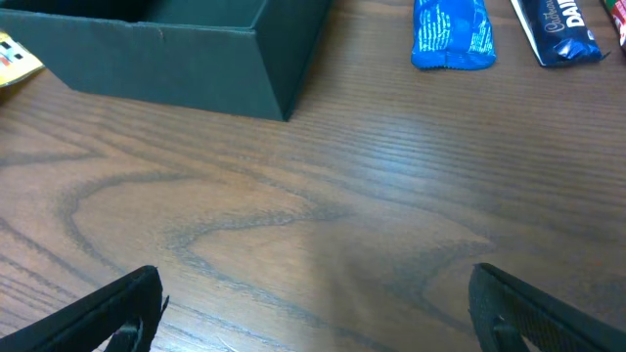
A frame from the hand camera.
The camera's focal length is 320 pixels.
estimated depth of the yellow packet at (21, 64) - 0.296 m
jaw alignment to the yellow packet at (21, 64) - 0.274 m left; 0.043 m up
